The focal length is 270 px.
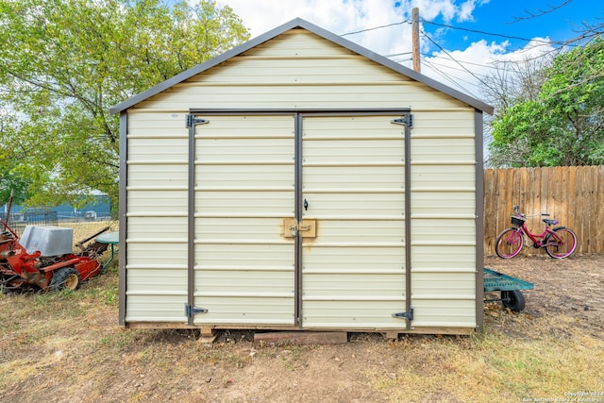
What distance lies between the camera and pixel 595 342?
2.75m

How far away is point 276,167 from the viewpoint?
9.47 feet

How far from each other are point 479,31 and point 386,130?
678cm

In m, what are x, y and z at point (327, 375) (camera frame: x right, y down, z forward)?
(0.23, 1.54, 2.40)

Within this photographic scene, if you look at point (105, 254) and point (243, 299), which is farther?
point (105, 254)

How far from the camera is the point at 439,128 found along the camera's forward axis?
284 cm

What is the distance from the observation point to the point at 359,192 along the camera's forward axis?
113 inches

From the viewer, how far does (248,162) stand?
289 centimetres

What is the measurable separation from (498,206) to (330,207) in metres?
5.19

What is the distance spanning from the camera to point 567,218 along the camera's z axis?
6.00m

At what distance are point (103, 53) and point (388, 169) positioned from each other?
6.55 meters

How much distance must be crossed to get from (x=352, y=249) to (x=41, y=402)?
2.88 meters

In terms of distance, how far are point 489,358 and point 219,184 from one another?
3.14 m

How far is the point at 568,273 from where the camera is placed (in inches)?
195

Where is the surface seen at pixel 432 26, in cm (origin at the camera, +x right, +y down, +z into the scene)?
(360, -481, 743)

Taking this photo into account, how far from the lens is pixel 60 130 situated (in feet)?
19.2

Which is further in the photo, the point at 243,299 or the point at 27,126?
the point at 27,126

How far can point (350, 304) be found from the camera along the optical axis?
2.87 meters

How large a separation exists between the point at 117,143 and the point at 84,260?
8.97 feet

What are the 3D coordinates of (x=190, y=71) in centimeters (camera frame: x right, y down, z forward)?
(-117, -136, 283)

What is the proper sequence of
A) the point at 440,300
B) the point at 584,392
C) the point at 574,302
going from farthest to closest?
the point at 574,302 > the point at 440,300 > the point at 584,392

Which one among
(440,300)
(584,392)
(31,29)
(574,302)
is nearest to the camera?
(584,392)

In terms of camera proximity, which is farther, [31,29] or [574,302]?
[31,29]
